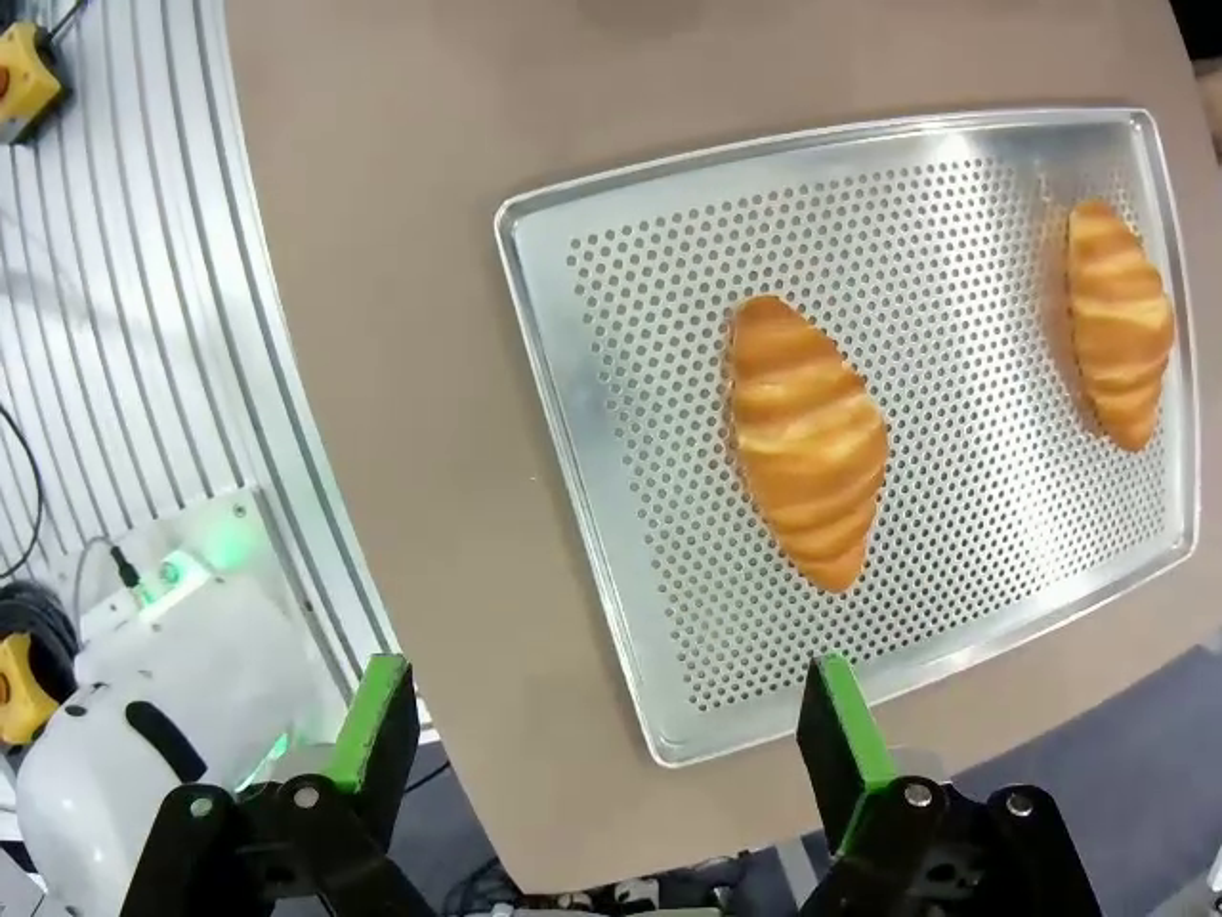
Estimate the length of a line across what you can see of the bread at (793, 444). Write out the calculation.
Real span ≈ 6.7 cm
Edge pixels: (738, 452), (884, 432)
Apparent span = √((884 − 738)² + (452 − 432)²) = 147 px
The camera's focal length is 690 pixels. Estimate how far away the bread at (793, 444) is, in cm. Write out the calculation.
Depth = focal length × real span / apparent span = 690 × 6.7 / 147 = 31.4 cm
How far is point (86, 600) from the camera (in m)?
0.46
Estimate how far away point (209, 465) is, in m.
0.46
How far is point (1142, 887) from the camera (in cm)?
173.3
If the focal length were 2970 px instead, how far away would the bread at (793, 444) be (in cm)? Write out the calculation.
Depth = focal length × real span / apparent span = 2970 × 6.7 / 147 = 135.4 cm
